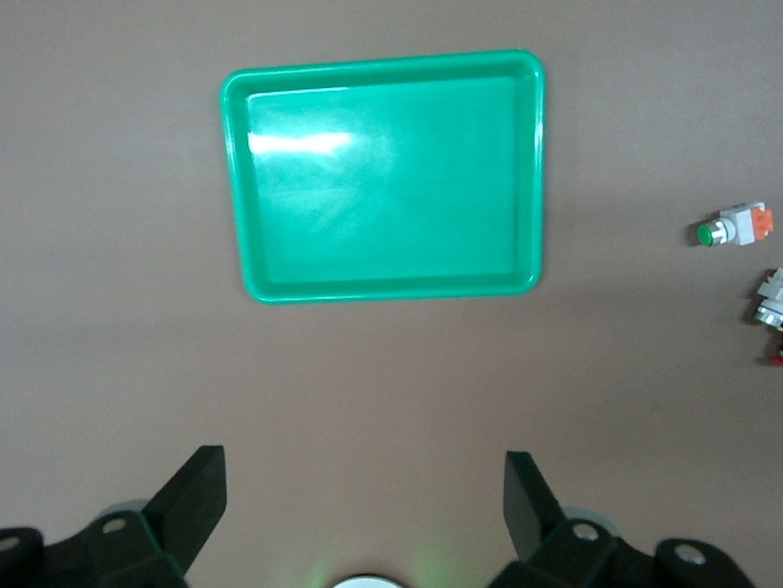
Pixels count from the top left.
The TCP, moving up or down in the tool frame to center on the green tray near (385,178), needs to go 0.16 m up.
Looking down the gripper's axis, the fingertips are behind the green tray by 0.38 m.
